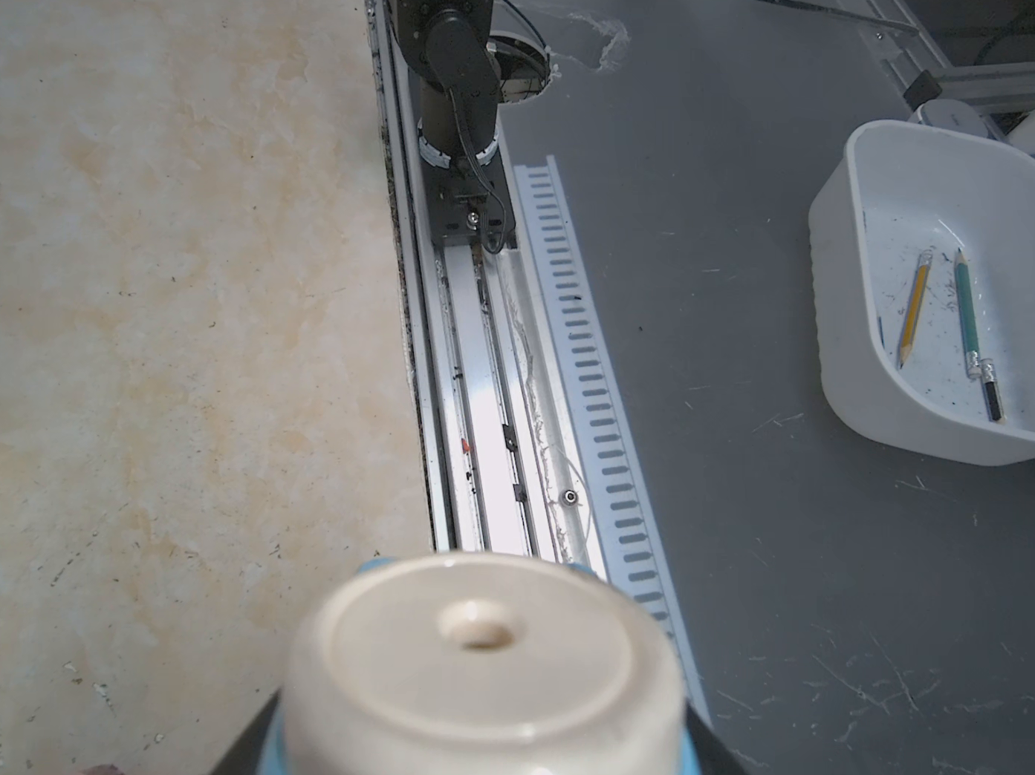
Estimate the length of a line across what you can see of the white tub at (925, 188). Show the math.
True size: about 24.4 cm
Edges: (959, 134), (986, 463)
Apparent size = sqrt((986 - 959)^2 + (463 - 134)^2) = 330 px
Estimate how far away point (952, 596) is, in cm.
31.5
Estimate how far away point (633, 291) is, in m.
0.39
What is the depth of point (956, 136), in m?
0.38
